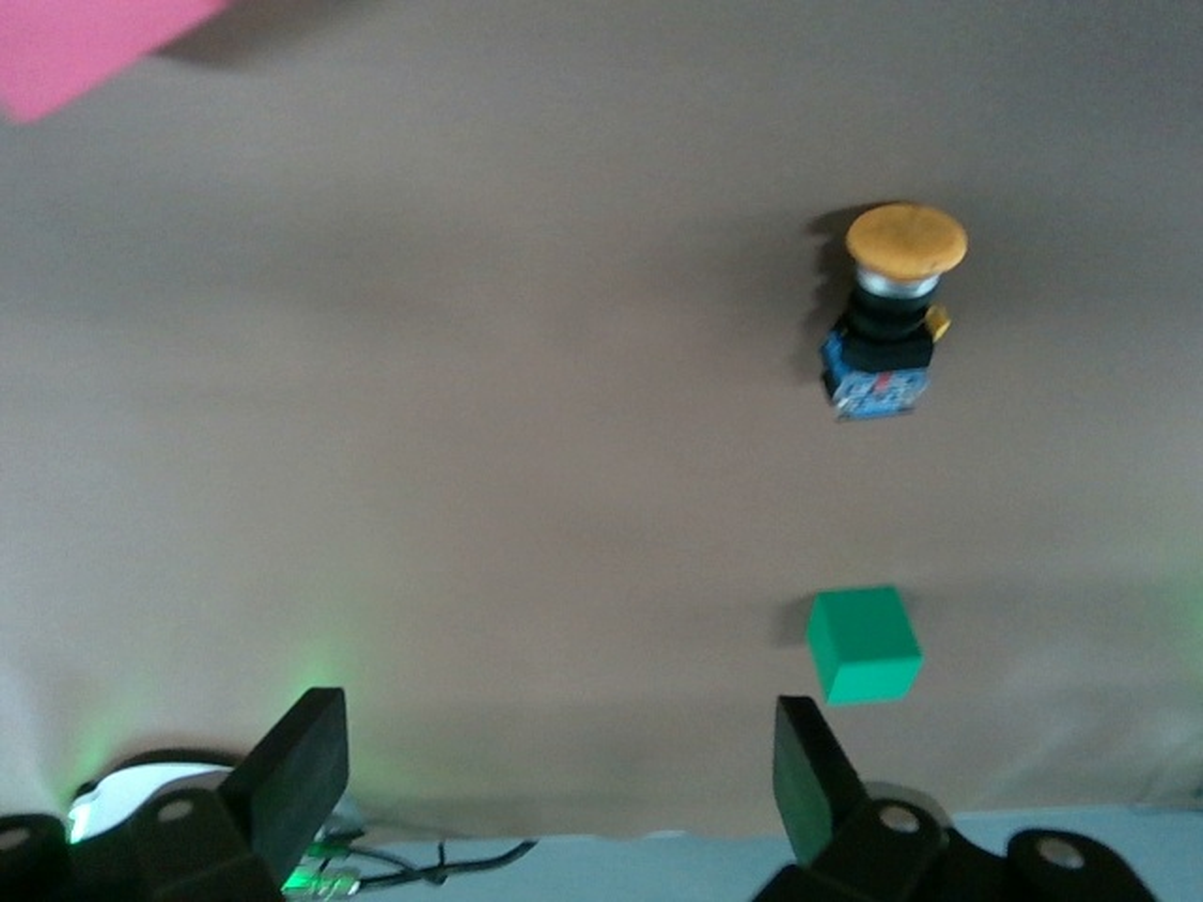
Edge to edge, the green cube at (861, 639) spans 6.1 cm.
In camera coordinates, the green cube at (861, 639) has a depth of 41.9 cm.
